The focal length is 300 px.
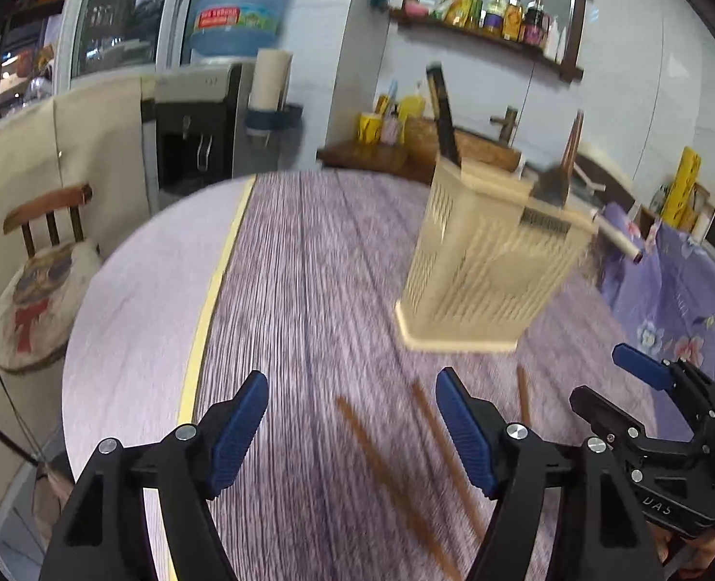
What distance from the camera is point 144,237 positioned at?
1.023ft

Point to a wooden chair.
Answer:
(47,262)

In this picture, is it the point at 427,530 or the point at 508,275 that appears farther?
the point at 508,275

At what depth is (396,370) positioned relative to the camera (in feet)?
0.781

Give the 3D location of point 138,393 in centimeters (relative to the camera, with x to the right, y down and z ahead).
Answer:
(-16.3, 7.6, 16.7)

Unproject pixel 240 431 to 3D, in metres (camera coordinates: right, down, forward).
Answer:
(-0.037, 0.044, 0.081)

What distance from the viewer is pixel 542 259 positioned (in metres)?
0.202

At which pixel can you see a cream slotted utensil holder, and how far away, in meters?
[487, 262], 0.200 meters

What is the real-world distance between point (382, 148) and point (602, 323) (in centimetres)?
84.7

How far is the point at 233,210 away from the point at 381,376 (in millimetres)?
322

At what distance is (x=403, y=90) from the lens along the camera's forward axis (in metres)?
0.987

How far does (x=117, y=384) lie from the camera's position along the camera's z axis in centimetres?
16.5

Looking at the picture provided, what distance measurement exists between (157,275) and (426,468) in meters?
0.311

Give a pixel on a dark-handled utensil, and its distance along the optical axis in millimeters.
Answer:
[444,117], 175 millimeters

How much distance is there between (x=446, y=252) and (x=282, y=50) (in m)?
0.684

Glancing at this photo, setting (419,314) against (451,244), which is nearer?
(451,244)

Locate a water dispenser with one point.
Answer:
(197,131)

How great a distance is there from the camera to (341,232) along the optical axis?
1.307ft

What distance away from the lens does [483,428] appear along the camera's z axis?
0.075m

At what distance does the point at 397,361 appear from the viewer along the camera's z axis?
0.245m

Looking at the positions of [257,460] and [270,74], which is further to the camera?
[270,74]

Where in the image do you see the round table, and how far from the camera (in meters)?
(279,286), 0.291 meters
